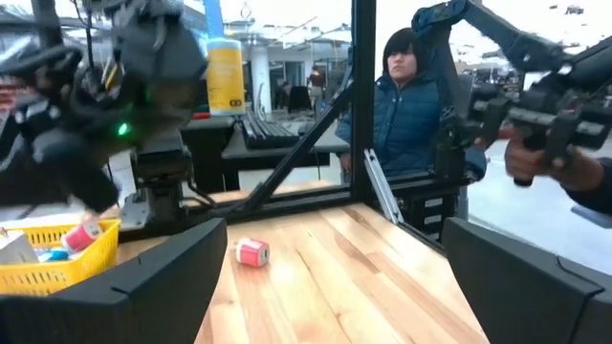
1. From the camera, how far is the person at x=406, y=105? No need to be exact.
129 centimeters
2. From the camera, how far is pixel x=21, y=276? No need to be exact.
33 centimeters
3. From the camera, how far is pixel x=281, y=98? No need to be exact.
376 centimeters
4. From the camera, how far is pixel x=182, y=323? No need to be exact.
8 centimeters
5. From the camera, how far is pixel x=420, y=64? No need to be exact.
129 centimeters
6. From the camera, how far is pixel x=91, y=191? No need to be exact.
23 centimeters
